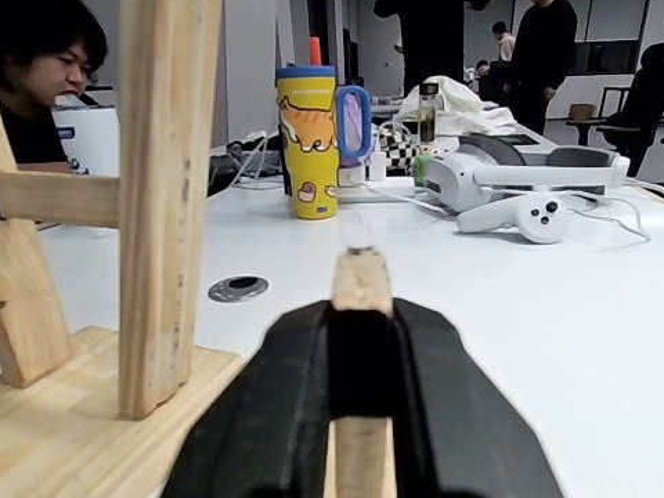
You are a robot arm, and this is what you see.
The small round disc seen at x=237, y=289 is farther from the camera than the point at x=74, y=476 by 19.5 centimeters.
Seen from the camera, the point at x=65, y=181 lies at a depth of 21.2 centimeters.
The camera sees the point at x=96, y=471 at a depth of 17.6 centimeters.
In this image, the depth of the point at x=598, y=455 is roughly 18.2 centimeters.
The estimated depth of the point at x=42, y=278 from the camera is 25.4 centimeters.
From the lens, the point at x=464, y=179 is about 54.7 centimeters away.
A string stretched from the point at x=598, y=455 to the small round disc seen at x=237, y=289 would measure 28.6 centimeters.
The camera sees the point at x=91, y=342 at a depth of 27.3 centimeters.
